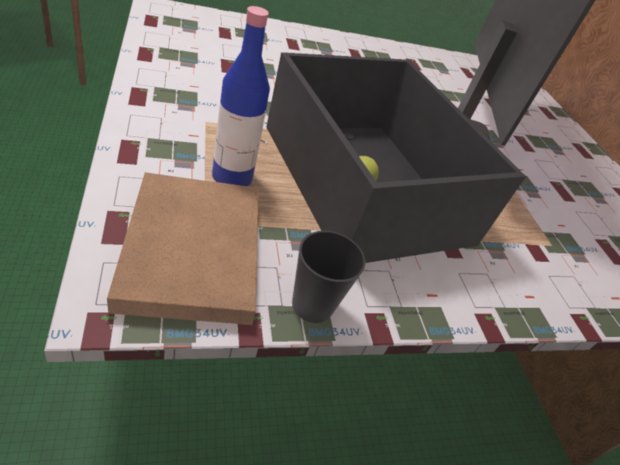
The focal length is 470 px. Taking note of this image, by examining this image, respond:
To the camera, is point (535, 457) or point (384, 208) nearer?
point (384, 208)

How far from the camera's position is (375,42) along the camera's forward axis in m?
1.521

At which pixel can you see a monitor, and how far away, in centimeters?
(519, 56), 92.9 centimeters

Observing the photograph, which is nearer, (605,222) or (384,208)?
(384,208)

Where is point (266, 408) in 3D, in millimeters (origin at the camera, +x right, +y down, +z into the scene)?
(-118, 483, 1301)

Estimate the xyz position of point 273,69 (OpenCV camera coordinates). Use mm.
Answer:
(-95, -421, 1220)

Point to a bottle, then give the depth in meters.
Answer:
(242, 107), 0.738 meters

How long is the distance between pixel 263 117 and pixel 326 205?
179mm

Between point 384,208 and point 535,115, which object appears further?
point 535,115

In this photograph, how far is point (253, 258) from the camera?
2.298 ft

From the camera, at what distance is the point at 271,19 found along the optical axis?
145.1 cm

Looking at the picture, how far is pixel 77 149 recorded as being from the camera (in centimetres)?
186.1

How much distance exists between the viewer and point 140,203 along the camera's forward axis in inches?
28.57

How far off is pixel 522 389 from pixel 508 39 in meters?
1.111

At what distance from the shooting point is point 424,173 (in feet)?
3.295

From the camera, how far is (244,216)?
2.490 feet

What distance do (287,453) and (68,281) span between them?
0.824 metres

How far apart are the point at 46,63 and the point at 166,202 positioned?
1.960 metres

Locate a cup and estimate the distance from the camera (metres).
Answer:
[328,263], 0.695 metres

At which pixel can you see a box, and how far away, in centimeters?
[189, 253], 67.9 centimeters

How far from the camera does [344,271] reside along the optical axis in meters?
0.683
